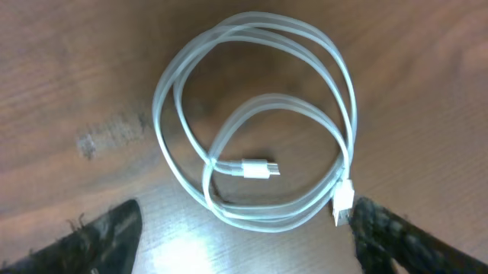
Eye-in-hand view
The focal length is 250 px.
Operator: Width of the white USB plug @ 343,199 greater than 30 millimeters?
Robot: No.
Operator: Check the length of the white USB plug @ 343,199.
Robot: The real-world length of the white USB plug @ 343,199 comes to approximately 32 millimeters.
Operator: Work out how far the white USB plug @ 343,199 is from the camera's viewpoint.
Robot: The white USB plug @ 343,199 has a depth from the camera of 176 millimeters.
